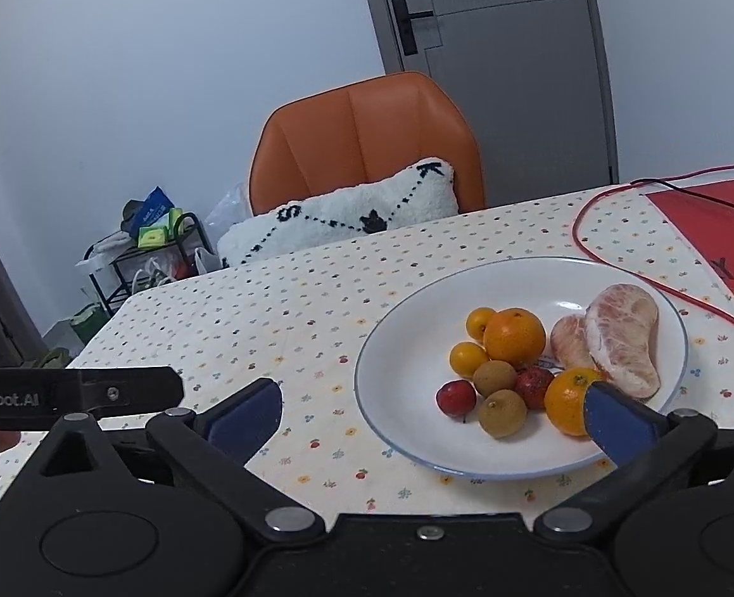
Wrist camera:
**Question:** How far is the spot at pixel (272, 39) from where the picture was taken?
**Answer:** I'd estimate 168 cm.

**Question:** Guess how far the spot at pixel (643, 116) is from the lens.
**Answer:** Somewhere near 137 cm.

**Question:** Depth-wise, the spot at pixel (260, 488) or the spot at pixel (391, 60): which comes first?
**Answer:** The spot at pixel (260, 488) is closer.

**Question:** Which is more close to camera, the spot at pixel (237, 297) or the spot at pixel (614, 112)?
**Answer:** That's the spot at pixel (237, 297).

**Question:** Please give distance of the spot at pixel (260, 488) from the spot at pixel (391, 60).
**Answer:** Roughly 186 cm in a straight line.

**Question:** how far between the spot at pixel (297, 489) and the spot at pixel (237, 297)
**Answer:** ~31 cm

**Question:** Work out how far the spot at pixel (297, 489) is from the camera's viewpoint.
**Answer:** About 27 cm from the camera.

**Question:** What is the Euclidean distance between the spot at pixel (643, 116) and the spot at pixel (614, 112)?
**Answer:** Roughly 29 cm.

